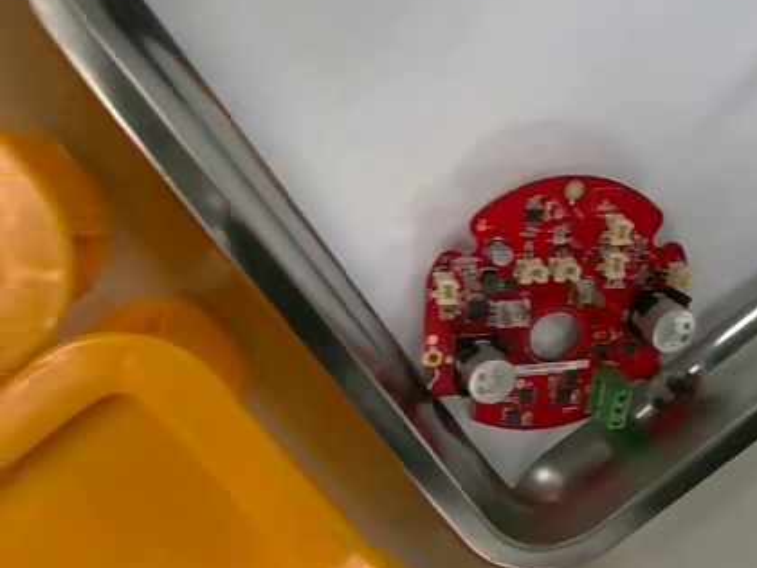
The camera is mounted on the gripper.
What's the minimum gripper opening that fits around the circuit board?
86 mm
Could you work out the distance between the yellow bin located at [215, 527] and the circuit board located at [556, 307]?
136 mm
